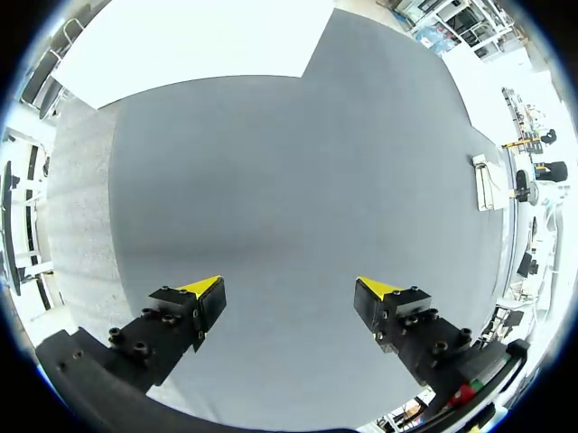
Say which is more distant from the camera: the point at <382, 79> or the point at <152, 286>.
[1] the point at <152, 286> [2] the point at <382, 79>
2
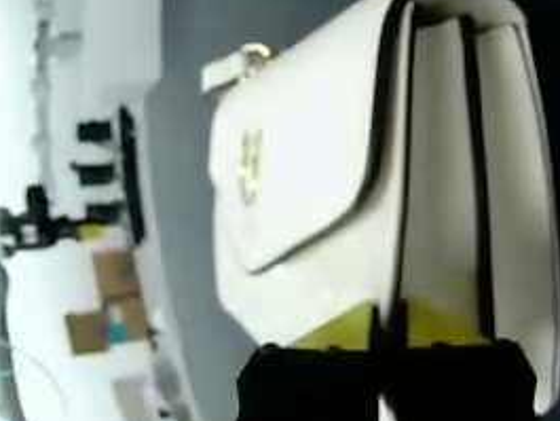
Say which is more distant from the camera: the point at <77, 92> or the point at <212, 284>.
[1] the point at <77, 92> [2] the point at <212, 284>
1
